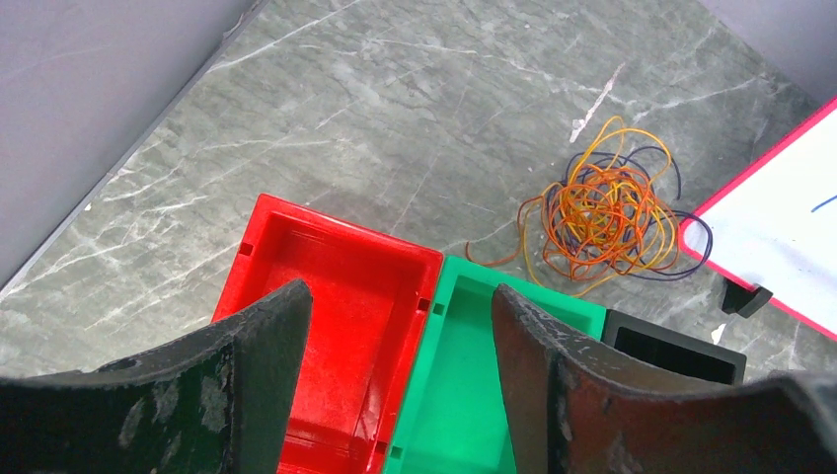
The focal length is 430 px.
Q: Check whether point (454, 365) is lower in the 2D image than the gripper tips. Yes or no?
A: Yes
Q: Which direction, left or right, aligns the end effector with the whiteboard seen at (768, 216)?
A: Right
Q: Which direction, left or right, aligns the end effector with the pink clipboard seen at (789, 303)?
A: Right
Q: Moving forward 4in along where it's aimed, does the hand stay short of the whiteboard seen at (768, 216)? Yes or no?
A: Yes
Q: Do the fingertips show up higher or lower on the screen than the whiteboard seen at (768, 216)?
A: Lower
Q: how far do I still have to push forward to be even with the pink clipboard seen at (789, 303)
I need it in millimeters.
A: 118mm
